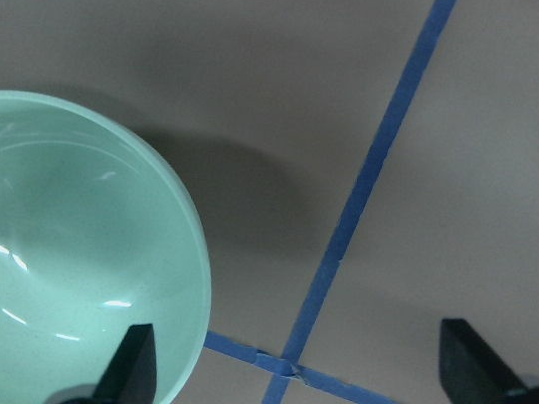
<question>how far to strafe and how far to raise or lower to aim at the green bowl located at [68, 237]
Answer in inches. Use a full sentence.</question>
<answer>Lining up the fingers on the green bowl means moving them 4.3 inches left and 0.5 inches up.</answer>
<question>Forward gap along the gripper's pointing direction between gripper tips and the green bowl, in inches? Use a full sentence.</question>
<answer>Measured along the approach axis, the fingertips are short of the green bowl by 3.0 inches.</answer>
